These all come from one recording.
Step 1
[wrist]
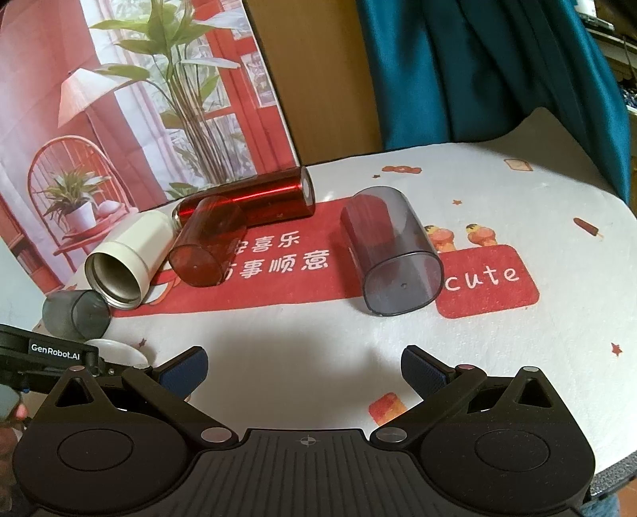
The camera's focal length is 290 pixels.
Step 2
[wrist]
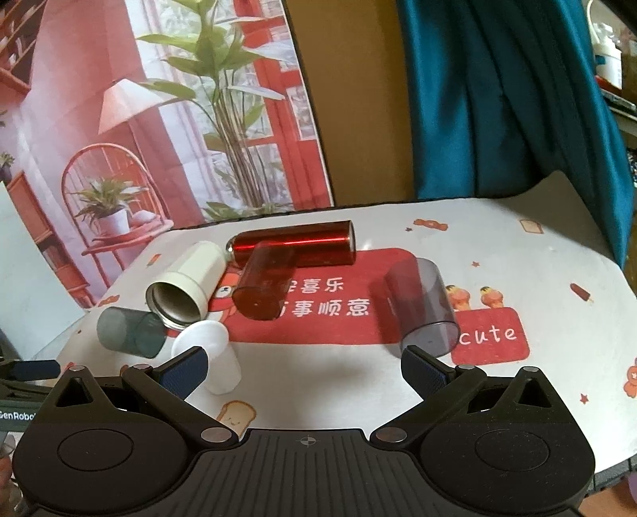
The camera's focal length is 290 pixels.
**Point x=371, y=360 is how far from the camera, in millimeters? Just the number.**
301

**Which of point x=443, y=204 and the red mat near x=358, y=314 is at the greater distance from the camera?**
point x=443, y=204

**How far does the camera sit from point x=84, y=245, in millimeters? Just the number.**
904

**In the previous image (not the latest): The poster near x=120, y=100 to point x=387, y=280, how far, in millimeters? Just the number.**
791

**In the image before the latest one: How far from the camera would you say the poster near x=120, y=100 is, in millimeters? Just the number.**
552

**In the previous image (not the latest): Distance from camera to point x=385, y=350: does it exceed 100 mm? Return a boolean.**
True

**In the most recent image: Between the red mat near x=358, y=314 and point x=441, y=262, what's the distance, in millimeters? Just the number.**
147

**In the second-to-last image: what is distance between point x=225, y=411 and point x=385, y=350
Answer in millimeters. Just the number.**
127

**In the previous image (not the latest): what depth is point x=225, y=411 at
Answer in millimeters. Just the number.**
201

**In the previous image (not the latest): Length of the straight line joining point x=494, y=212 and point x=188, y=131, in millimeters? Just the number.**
694

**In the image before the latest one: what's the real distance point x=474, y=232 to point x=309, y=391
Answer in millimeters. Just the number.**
218

